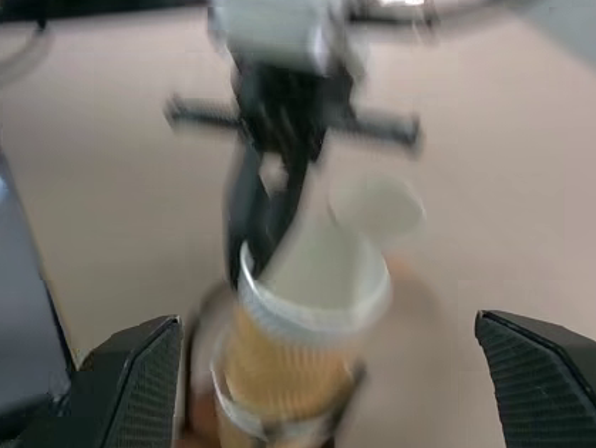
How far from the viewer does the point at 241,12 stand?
0.595ft

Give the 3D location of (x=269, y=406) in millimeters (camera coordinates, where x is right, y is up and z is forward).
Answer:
(-13, -85, 258)

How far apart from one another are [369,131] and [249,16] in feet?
0.27

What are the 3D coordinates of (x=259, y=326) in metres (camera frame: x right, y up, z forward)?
(-0.016, -0.044, 0.237)

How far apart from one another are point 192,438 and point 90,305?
0.423 feet

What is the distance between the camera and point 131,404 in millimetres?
71

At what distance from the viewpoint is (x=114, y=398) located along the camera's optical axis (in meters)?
0.07

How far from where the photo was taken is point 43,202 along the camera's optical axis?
0.46 metres

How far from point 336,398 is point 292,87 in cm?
14.8

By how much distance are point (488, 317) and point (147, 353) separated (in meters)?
0.06

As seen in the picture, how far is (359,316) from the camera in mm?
236

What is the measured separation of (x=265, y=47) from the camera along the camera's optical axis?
0.611 ft

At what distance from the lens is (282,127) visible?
0.784 ft

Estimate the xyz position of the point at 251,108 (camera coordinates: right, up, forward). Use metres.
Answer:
(-0.019, 0.047, 0.236)

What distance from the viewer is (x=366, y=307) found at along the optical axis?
242 mm

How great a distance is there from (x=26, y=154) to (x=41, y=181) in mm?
38

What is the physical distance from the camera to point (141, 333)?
0.09 metres
